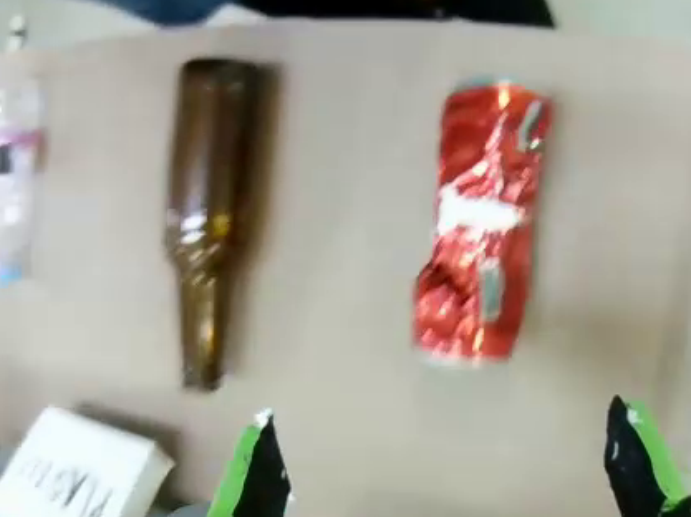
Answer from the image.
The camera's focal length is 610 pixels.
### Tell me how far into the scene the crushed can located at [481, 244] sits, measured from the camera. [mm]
276 mm or so.

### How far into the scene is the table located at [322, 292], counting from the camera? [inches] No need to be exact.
It's about 14 in away.

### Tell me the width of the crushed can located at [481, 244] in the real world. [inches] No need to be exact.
Approximately 2 in.

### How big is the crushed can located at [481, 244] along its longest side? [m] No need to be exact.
It's about 0.13 m long.

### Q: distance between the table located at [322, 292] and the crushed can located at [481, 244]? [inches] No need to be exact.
Estimated: 5 in.

